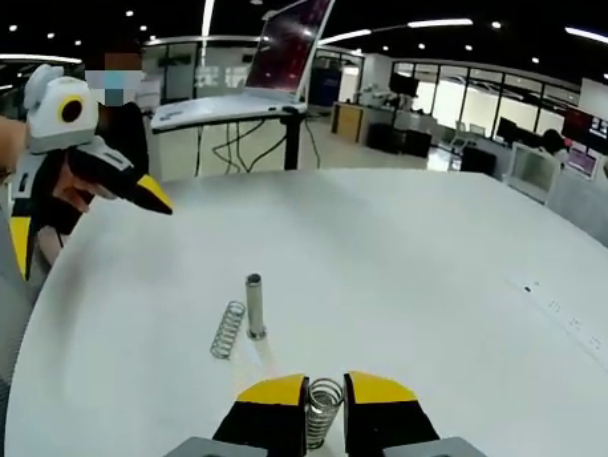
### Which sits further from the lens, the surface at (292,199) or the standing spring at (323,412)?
the surface at (292,199)

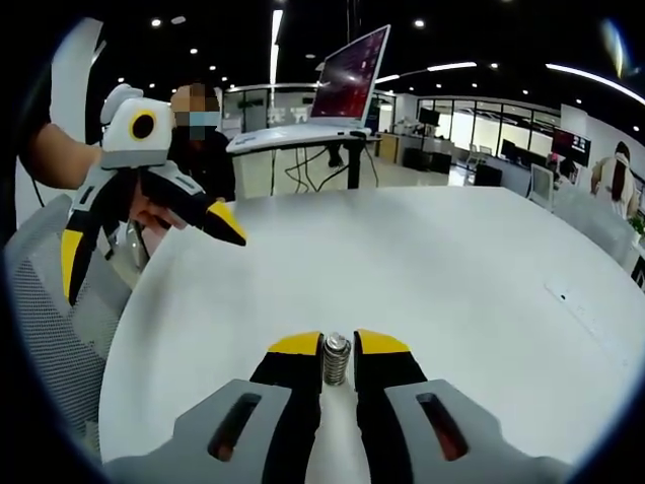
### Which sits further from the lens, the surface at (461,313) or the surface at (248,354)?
the surface at (461,313)

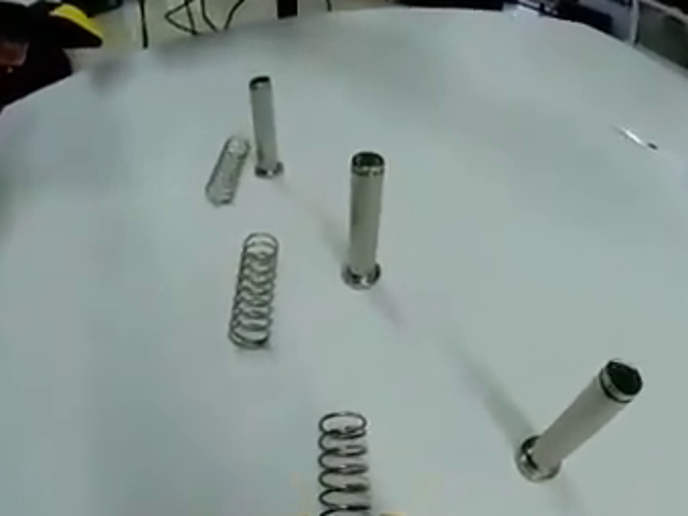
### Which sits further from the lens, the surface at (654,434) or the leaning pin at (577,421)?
the surface at (654,434)

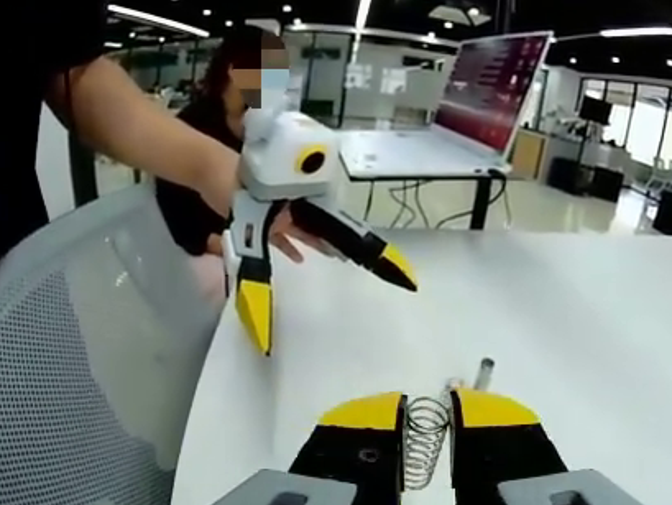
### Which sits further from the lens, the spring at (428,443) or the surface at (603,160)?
the surface at (603,160)

